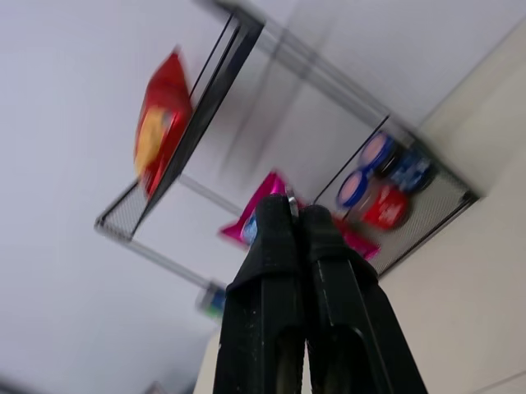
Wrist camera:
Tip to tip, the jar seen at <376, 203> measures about 8.9 cm.
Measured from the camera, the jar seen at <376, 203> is 41.8 cm away.
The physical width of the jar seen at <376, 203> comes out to 5.8 cm.
